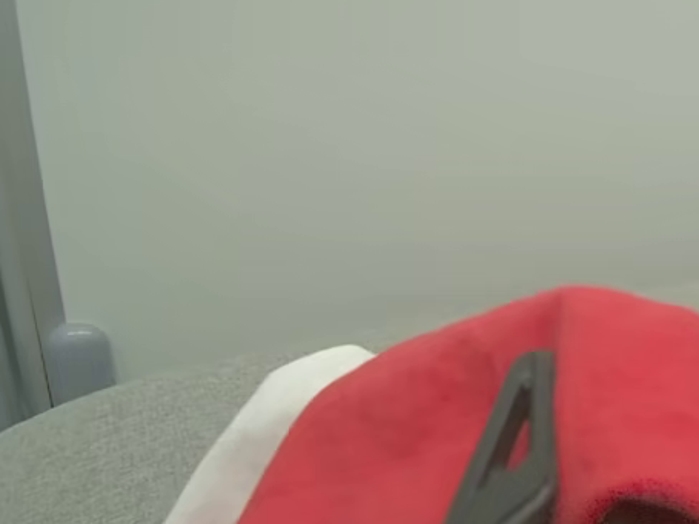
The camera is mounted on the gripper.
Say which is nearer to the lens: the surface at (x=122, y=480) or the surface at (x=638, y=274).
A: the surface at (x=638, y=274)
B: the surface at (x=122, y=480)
B
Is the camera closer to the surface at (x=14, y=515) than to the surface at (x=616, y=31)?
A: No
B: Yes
B
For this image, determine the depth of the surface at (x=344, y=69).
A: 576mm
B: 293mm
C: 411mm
A
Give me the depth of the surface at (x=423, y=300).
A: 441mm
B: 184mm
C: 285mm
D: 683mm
D
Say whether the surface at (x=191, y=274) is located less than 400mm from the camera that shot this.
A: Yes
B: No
B
